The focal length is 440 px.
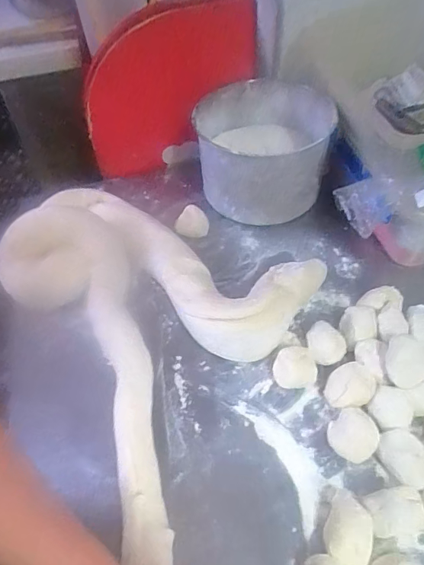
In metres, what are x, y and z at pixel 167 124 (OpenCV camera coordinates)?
(-0.099, -0.351, 0.971)

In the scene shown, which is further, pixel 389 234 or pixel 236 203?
pixel 236 203

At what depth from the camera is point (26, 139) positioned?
4.424ft

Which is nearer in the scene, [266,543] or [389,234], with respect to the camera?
[266,543]

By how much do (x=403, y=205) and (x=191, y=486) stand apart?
396 millimetres

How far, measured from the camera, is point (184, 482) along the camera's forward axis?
1.559 ft

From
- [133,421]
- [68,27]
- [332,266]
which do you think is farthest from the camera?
[68,27]

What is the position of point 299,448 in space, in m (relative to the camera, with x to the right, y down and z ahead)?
(0.098, 0.186, 0.492)

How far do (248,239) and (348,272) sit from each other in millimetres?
160

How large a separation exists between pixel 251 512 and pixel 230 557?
1.76 inches

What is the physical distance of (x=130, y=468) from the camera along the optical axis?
458mm

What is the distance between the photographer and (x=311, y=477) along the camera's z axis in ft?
1.544

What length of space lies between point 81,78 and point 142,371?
2.562 ft

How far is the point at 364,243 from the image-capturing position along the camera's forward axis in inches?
25.80

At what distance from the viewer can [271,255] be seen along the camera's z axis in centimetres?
67.1

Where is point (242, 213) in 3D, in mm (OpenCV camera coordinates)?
(49, -109, 695)

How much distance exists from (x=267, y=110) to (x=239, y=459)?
537mm

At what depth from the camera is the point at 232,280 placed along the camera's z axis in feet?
2.115

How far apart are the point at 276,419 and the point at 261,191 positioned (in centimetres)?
32.0

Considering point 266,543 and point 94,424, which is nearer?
point 266,543

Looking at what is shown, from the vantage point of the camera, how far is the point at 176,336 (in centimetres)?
59.0

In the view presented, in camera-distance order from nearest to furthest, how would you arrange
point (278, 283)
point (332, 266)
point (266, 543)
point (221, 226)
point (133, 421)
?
point (266, 543) < point (133, 421) < point (278, 283) < point (332, 266) < point (221, 226)

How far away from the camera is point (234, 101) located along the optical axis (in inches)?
27.71
